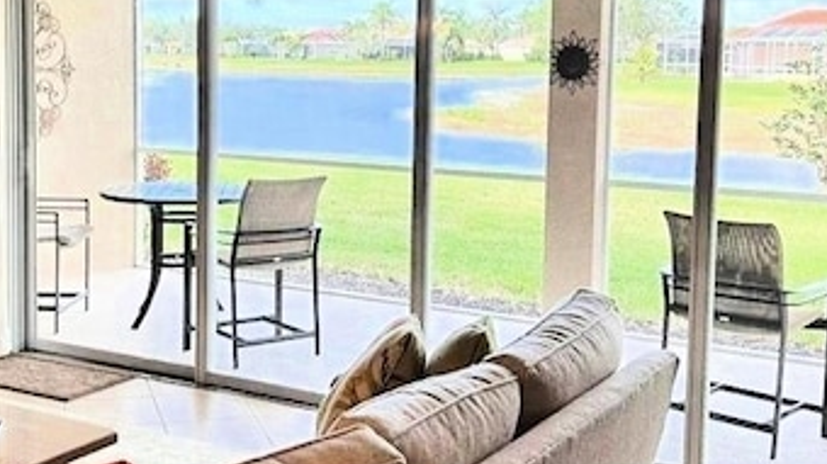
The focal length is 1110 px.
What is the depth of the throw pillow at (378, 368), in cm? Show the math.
Edge pixels: (317, 411), (425, 346)
Real span ≈ 28.5 cm
Apparent span = √((425 − 317)² + (411 − 346)²) = 126 px
Distance = focal length × real span ÷ apparent span = 1110 × 28.5 ÷ 126 = 251.1 cm
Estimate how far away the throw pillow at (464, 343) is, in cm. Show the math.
Edge pixels: (425, 367), (494, 332)
Real span ≈ 18.0 cm
Apparent span = √((494 − 425)² + (367 − 332)²) = 77 px
Distance = focal length × real span ÷ apparent span = 1110 × 18.0 ÷ 77 = 259.5 cm
